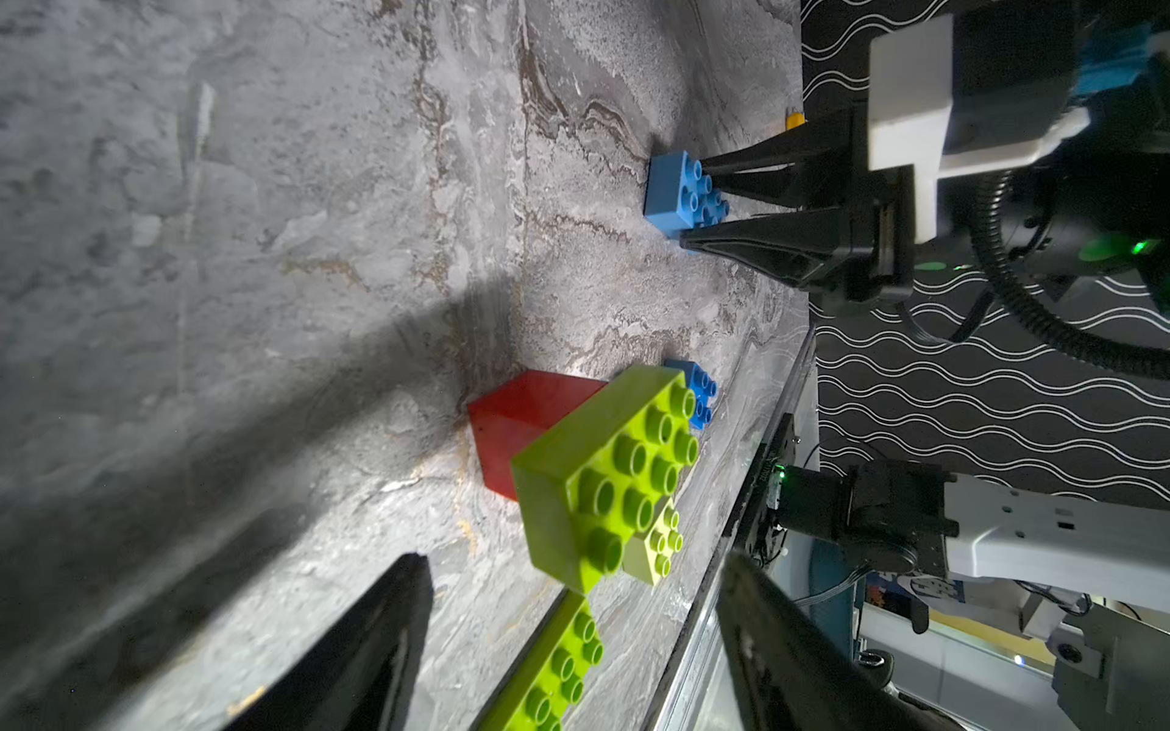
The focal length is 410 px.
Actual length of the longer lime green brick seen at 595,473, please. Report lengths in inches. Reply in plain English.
Lengthwise, the longer lime green brick seen at 595,473 comes in at around 2.4 inches.
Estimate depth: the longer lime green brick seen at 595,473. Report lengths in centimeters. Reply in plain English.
Seen from the camera, the longer lime green brick seen at 595,473 lies at a depth of 9.9 centimeters.
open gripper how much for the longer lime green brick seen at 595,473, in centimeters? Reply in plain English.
Side to side, the width of the longer lime green brick seen at 595,473 is about 3.7 centimeters.
